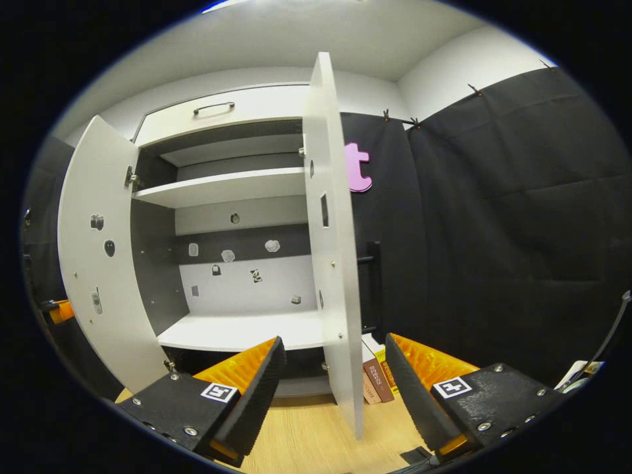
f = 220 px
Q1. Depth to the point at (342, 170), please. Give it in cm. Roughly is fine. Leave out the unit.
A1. 9

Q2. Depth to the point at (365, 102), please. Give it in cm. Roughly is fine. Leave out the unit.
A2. 64

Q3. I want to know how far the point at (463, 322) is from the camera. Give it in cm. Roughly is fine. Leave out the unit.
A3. 33

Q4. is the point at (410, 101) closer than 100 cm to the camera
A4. yes

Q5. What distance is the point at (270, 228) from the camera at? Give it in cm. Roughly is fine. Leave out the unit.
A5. 32

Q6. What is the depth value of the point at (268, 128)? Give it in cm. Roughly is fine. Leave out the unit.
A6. 21

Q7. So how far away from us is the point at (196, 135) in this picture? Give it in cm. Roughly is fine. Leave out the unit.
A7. 18

